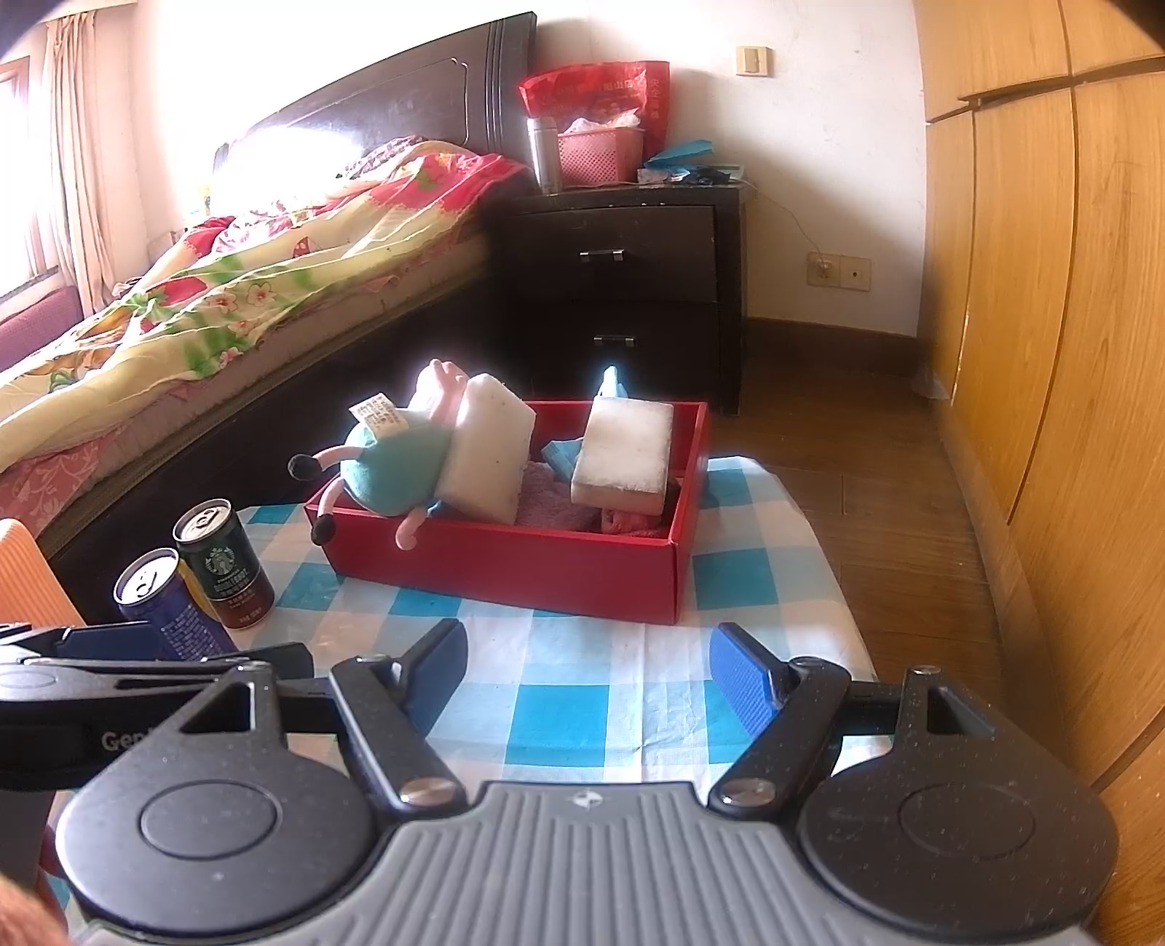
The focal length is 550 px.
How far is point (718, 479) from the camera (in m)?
0.466
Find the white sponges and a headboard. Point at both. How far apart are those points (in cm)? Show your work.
White sponges: pixel (627, 452), depth ≈ 35.8 cm
Headboard: pixel (379, 124), depth ≈ 125.8 cm
Gap in the image plane ≈ 129.7 cm
Depth gap = 125.8 − 35.8 = 90.0 cm
Distance = √(gap in the image plane² + depth gap²) = √(129.7² + 90.0²) = 157.9 cm
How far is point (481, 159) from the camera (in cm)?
107.4
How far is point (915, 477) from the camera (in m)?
0.891
